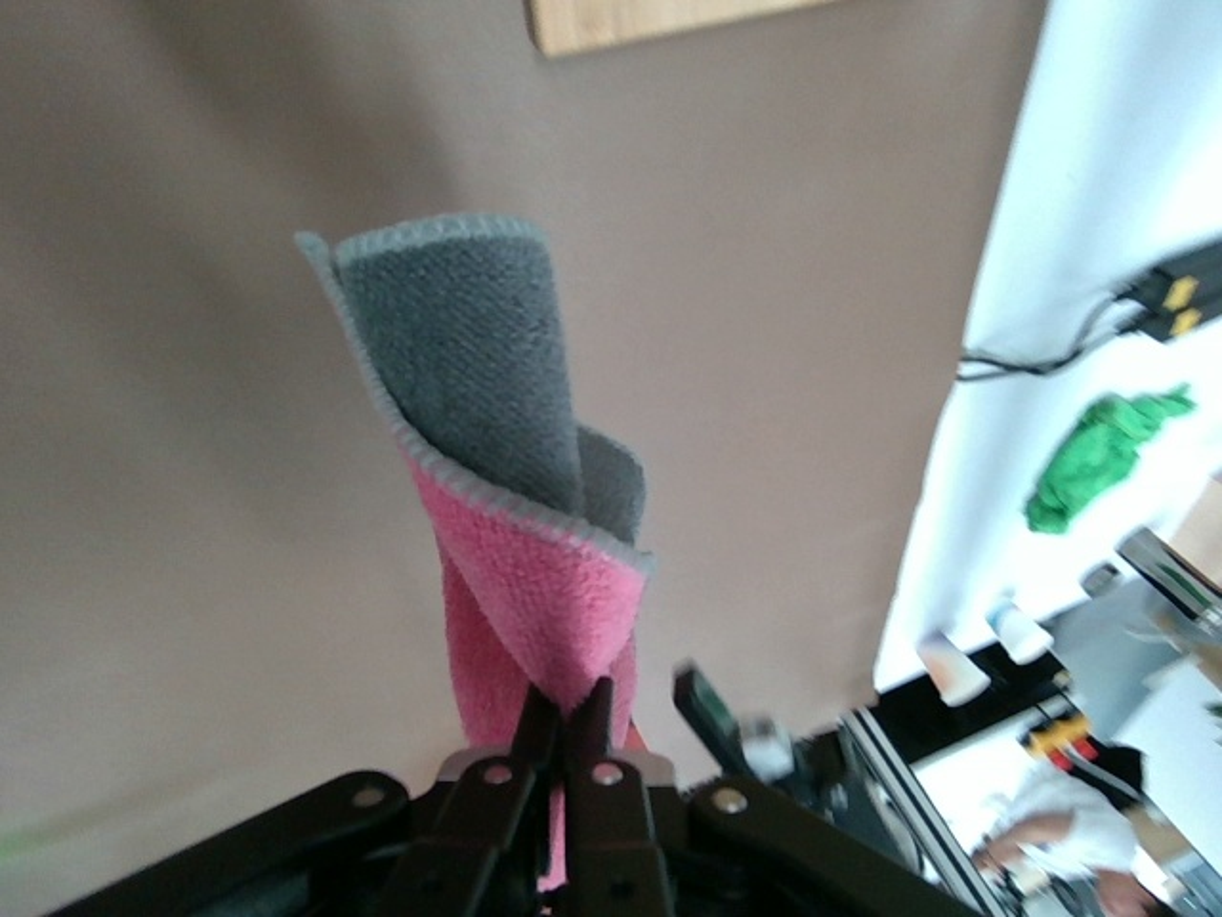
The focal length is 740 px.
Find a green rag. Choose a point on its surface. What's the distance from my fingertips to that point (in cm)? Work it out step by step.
Where the fingertips would meet: at (570, 746), depth ≈ 16.4 cm
Green rag: at (1096, 457), depth ≈ 89.2 cm
Ahead = object depth - fingertip depth = 89.2 - 16.4 = 72.8 cm
Right of the fingertips ≈ 59.3 cm
Down from the fingertips ≈ -7.3 cm
Distance = √(ahead² + right² + down²) = √(72.8² + 59.3² + (-7.3)²) = 94.2 cm
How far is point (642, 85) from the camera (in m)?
0.418
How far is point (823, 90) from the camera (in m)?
0.461
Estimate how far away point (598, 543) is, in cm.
13.3
